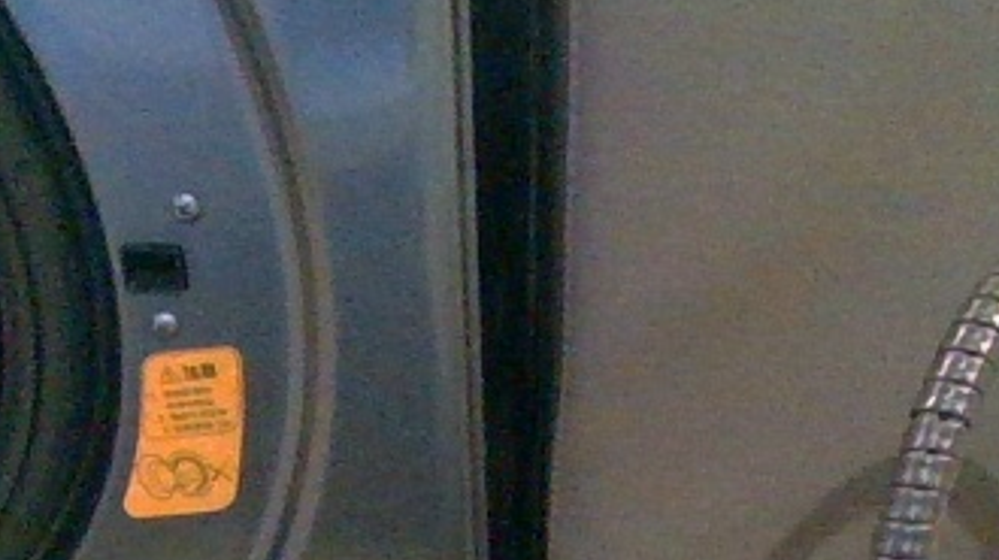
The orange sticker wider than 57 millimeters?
No.
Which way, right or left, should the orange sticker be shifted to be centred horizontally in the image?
Right.
